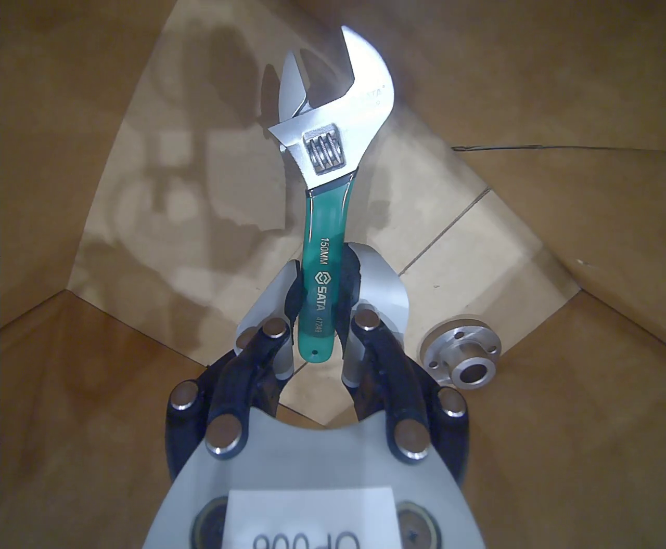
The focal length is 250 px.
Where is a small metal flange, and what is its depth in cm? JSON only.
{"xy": [460, 358], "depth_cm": 16.1}
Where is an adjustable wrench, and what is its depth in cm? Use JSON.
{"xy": [334, 141], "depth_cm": 9.5}
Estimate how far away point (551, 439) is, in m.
0.133
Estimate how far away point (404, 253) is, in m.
0.153
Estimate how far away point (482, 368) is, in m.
0.162
